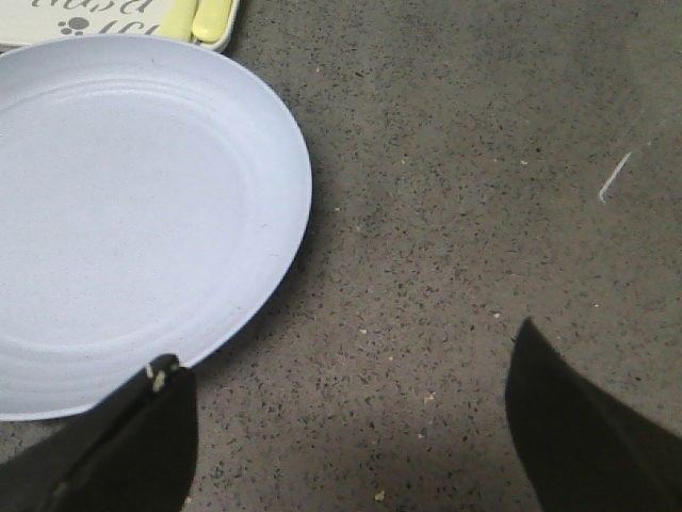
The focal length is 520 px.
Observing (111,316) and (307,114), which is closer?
(111,316)

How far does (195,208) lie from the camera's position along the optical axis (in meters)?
0.288

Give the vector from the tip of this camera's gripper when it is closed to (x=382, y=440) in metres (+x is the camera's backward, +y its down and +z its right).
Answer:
(-0.115, 0.054, 0.016)

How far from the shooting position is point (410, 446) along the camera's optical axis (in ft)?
0.756

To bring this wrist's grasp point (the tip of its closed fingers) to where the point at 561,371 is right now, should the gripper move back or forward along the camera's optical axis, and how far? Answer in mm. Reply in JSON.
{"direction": "back", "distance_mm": 20}

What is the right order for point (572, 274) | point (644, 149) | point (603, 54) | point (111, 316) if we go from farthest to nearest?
1. point (603, 54)
2. point (644, 149)
3. point (572, 274)
4. point (111, 316)

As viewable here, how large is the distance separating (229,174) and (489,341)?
0.167 meters

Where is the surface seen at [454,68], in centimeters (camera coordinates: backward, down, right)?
(-36.0, -11.9, 8.0)

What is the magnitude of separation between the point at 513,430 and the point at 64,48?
1.050ft

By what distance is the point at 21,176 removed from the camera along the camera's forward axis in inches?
11.61

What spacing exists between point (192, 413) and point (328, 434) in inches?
5.11

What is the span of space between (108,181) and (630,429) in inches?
11.14

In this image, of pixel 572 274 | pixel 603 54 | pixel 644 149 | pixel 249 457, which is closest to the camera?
pixel 249 457

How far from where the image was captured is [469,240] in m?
0.288

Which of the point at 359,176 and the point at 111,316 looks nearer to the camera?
the point at 111,316

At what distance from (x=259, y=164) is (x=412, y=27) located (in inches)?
6.71

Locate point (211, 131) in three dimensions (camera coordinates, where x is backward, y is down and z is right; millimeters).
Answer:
(-314, -67, -75)

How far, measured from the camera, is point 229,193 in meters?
0.294

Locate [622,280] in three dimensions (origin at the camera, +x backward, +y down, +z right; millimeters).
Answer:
(-280, 19, 151)

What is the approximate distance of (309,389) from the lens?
0.792ft

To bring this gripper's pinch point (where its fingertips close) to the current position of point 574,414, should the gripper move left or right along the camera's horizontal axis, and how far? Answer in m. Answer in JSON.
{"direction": "right", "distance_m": 0.035}

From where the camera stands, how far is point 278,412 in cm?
23.6

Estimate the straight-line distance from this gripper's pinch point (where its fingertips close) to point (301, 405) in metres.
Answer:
0.129

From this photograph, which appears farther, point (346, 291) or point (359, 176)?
point (359, 176)

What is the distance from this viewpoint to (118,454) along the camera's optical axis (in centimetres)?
8.2

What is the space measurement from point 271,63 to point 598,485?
0.329m

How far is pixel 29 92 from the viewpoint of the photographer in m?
0.314
